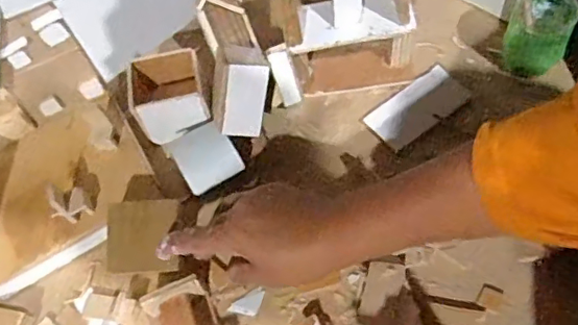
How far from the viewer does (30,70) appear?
0.525m

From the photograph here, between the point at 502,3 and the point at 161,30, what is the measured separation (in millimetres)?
612

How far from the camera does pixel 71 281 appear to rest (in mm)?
524

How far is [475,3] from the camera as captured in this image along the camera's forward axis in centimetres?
61.6

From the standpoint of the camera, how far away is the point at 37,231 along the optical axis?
0.523 metres

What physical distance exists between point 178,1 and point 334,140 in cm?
56.0

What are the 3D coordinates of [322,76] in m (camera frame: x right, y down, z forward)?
(0.035, -0.089, 0.598)

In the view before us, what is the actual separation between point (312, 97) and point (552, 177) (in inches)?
10.81

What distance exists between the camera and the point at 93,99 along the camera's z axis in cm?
58.1

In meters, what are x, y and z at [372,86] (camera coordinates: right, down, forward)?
(0.084, -0.076, 0.583)

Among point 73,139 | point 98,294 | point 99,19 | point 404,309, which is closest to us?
point 404,309

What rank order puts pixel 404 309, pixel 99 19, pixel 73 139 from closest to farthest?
pixel 404 309 → pixel 73 139 → pixel 99 19

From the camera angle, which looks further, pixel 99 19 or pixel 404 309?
pixel 99 19

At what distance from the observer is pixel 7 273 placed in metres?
0.510

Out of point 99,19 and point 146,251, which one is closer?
point 146,251

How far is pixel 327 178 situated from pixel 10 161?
0.318 metres

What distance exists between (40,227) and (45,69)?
0.470ft

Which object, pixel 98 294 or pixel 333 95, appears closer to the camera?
pixel 98 294

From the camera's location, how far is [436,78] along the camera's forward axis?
0.577 metres

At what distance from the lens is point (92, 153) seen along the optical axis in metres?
0.561

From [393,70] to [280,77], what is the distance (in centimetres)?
13.4

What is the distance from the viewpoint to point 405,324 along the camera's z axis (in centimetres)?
45.3

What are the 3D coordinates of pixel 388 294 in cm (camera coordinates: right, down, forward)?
(7.9, 10.4, 46.6)
